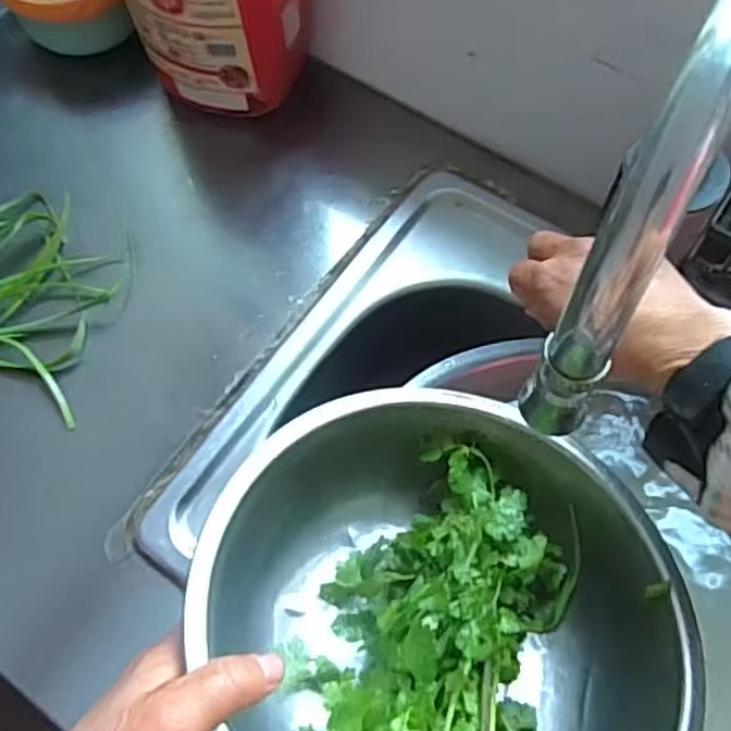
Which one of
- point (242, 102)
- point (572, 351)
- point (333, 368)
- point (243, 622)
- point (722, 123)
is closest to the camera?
point (722, 123)

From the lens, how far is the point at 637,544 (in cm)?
36.1

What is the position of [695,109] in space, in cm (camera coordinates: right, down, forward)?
(9.6, -7.5, 21.2)

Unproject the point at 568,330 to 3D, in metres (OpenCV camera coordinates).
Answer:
(0.070, -0.012, 0.253)

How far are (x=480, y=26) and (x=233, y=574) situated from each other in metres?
0.45

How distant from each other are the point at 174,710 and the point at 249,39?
510 millimetres

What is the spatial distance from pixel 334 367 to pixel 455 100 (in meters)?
0.25

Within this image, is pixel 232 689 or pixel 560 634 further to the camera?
pixel 560 634

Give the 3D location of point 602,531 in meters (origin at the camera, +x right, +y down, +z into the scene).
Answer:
(0.124, 0.087, 0.382)

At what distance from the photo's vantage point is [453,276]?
1.935 feet

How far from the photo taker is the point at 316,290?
602 millimetres

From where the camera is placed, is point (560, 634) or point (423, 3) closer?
point (560, 634)

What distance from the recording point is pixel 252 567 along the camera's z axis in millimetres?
352

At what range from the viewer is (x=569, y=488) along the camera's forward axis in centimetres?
39.5

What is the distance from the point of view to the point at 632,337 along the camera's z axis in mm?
354

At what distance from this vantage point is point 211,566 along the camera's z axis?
1.047 ft

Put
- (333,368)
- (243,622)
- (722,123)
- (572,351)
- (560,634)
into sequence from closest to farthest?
(722,123), (572,351), (243,622), (560,634), (333,368)

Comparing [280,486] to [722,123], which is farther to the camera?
[280,486]

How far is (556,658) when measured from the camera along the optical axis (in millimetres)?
388

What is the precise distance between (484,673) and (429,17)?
1.583ft

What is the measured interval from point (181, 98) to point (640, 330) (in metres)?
0.49

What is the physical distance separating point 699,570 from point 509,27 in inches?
16.27

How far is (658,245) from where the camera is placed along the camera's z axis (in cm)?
22.7
